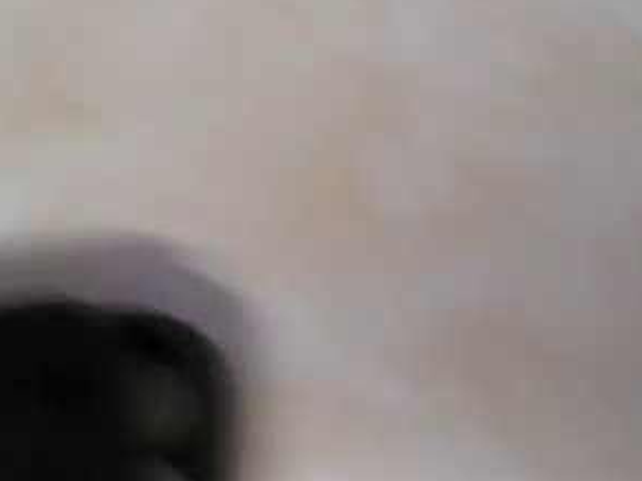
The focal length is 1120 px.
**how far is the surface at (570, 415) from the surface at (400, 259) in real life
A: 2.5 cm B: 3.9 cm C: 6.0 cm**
B

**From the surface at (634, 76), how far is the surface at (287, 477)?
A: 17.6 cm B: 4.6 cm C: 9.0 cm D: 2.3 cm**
C

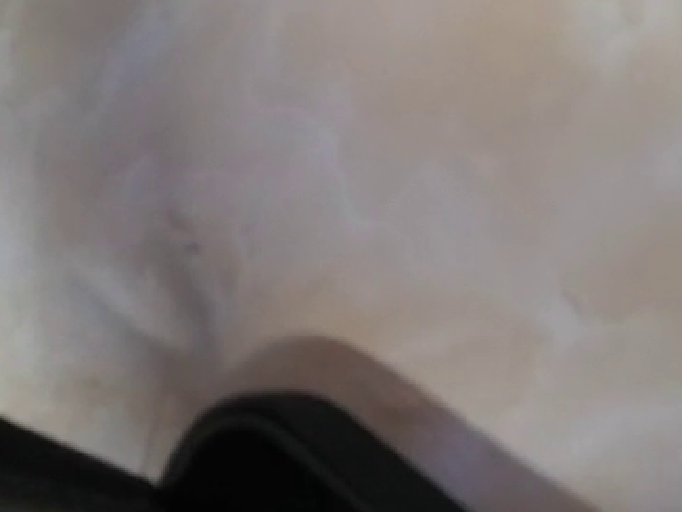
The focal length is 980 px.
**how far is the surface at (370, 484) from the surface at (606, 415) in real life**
2.8 cm

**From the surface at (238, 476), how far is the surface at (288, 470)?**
0.8 cm

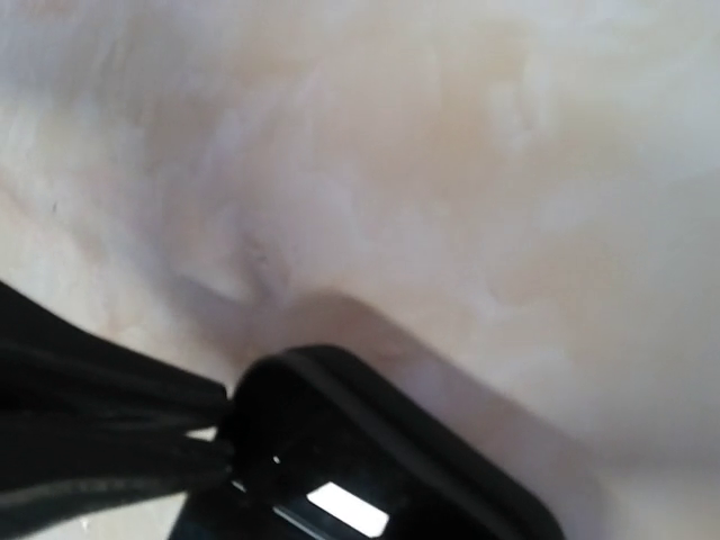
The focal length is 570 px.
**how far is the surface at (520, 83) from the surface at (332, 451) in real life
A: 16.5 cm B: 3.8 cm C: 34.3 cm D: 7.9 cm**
D

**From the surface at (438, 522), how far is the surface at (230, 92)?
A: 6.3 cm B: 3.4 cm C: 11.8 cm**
C

